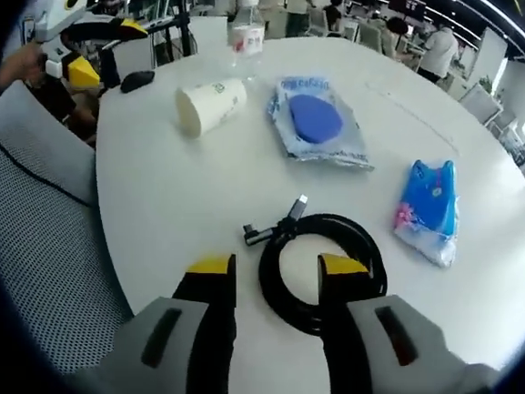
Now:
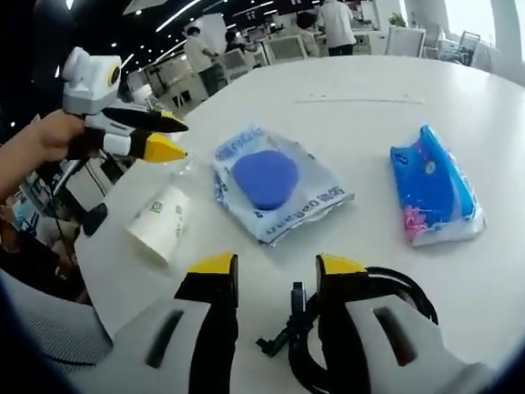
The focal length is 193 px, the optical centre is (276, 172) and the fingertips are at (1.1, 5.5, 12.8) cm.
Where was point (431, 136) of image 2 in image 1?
[451, 171]
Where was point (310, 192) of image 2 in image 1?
[344, 146]
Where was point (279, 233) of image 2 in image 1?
[310, 155]
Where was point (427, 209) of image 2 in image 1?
[418, 215]
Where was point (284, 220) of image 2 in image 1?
[316, 151]
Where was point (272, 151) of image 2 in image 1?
[329, 104]
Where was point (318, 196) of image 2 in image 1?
[348, 151]
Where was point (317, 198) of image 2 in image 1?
[347, 152]
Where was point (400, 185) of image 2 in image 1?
[408, 188]
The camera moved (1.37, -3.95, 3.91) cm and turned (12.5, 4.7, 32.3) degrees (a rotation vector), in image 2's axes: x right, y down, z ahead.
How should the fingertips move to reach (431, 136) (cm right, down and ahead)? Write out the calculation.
Match in image 1: (451, 171)
Lens distortion: too large to triangulate
Estimated depth ≈ 16.0 cm
Right of the camera ≈ 17.2 cm
Down from the camera ≈ -4.1 cm
From the fingertips = (right, down, depth) − fingertips = (17.2, -4.1, 16.0) − (1.1, 5.5, 12.8) = (16.1, -9.6, 3.2) cm
Is that point where the fingertips would close? no
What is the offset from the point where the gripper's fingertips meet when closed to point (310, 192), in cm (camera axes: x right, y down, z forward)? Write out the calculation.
Match in image 1: (344, 146)
Lens distortion: too large to triangulate
Estimated depth ≈ 20.3 cm
Right of the camera = (x − centre x) × depth ÷ focal length = (310 − 276) × 20.3 ÷ 193 = 3.6 cm
Down from the camera = (y − centre y) × depth ÷ focal length = (192 − 172) × 20.3 ÷ 193 = 2.1 cm
From the fingertips = (right, down, depth) − fingertips = (3.6, 2.1, 20.3) − (1.1, 5.5, 12.8) = (2.5, -3.4, 7.5) cm
Is that point where the fingertips would close? no
